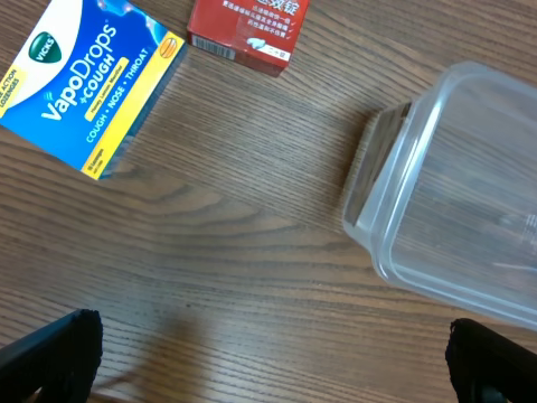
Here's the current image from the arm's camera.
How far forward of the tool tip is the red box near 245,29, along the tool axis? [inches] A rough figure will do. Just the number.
8

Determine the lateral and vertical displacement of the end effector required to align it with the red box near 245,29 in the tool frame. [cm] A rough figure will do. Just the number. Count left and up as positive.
+2, +7

